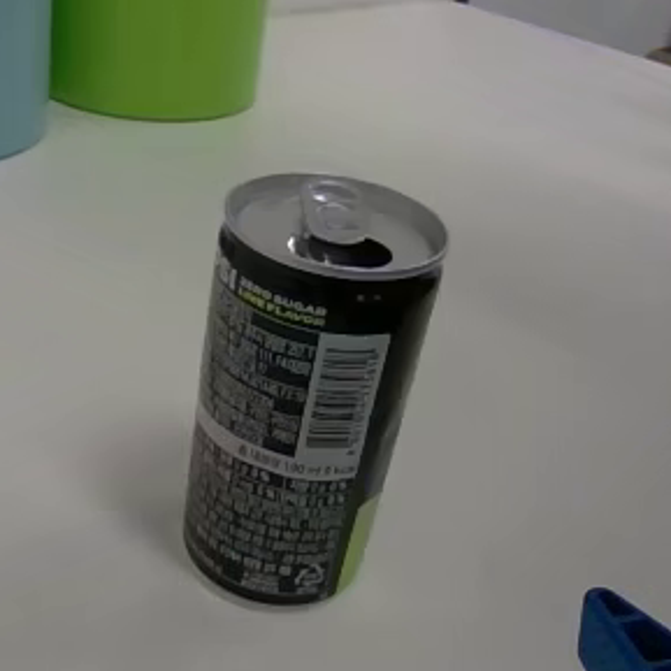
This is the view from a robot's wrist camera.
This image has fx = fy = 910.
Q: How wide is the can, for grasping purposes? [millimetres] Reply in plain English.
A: roughly 49 mm
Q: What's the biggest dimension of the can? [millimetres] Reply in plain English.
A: Probably 111 mm.
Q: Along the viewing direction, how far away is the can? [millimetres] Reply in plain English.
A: 205 mm, roughly.
